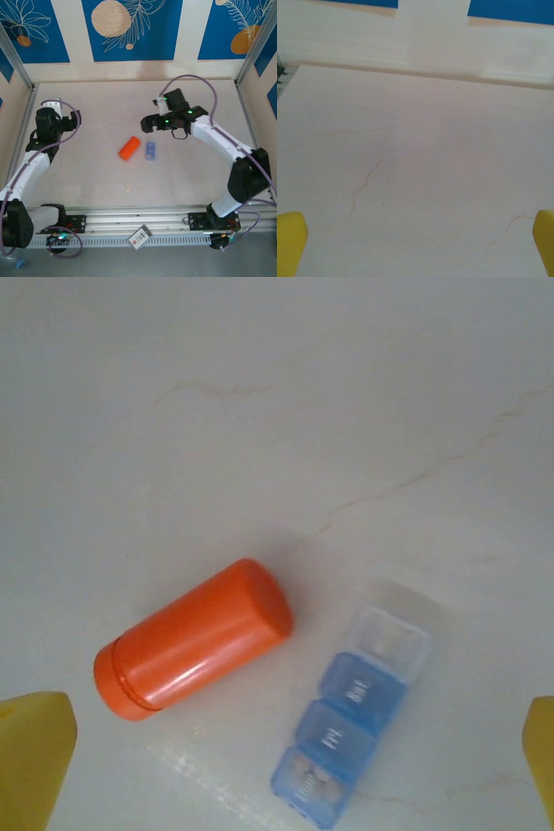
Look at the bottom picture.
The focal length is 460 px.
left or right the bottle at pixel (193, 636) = Left.
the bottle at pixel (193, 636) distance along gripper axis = 12.3 cm.
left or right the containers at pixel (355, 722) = Right.
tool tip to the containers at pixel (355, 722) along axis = 10.0 cm.
